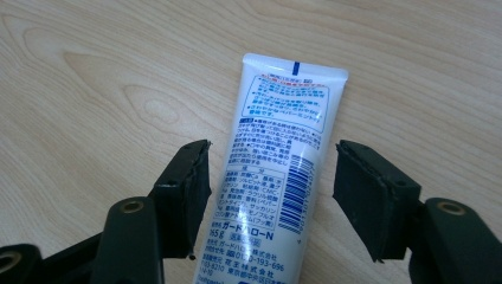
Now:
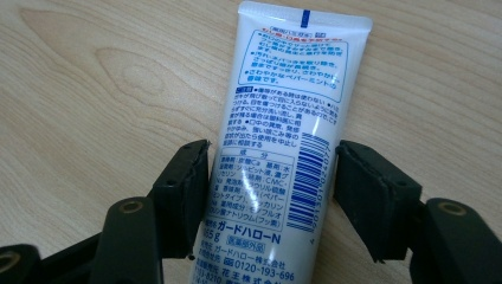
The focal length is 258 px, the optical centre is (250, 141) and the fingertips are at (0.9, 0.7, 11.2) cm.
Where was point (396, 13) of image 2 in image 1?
[367, 67]
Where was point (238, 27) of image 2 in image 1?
[242, 73]
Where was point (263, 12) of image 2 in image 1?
[262, 62]
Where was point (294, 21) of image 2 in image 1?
[287, 70]
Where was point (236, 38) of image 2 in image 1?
[240, 81]
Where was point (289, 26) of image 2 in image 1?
[283, 73]
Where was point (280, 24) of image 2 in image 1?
[276, 71]
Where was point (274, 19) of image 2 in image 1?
[271, 68]
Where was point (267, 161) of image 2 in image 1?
[264, 175]
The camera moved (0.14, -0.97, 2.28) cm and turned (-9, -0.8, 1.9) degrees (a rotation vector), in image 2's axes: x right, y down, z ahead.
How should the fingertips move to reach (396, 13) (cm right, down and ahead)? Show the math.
In image 1: (367, 67)
Lens distortion: small
With the camera's turn undone = (367, 67) rotated by (9, 0.8, -1.9) degrees = (375, 16)
Shift in x = 375 - 396 = -21 px
Pixels from centre = 375 - 250 = 125 px
Depth = (focal length · move right - pixels from centre · move ahead) / shift = (258 · 0.14 - 125 · 2.28) / (-21) = (36.12 - 285) / (-21) = -248.88 / (-21) = 11.9 cm
Right of the camera = (x - centre x) · depth / focal length = (396 - 250) · 11.9 / 258 = 6.7 cm
Down from the camera = (y - centre y) · depth / focal length = (13 - 141) · 11.9 / 258 = -5.9 cm
From the fingertips = (right, down, depth) - fingertips = (6.7, -5.9, 11.9) - (0.9, 0.7, 11.2) = (5.8, -6.6, 0.7) cm
Between the fingers? no
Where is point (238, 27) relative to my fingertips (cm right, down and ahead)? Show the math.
In image 1: (242, 73)
Lens distortion: small
With the camera's turn undone = (242, 73) rotated by (9, 0.8, -1.9) degrees = (242, 28)
Shift in x = 242 - 238 = 4 px, too small to triangulate
Estimated depth ≈ 12.0 cm
Right of the camera = (x - centre x) · depth / focal length = (238 - 250) · 12.0 / 258 = -0.6 cm
Down from the camera = (y - centre y) · depth / focal length = (27 - 141) · 12.0 / 258 = -5.3 cm
From the fingertips = (right, down, depth) - fingertips = (-0.6, -5.3, 12.0) - (0.9, 0.7, 11.2) = (-1.5, -6.0, 0.8) cm
Between the fingers? no
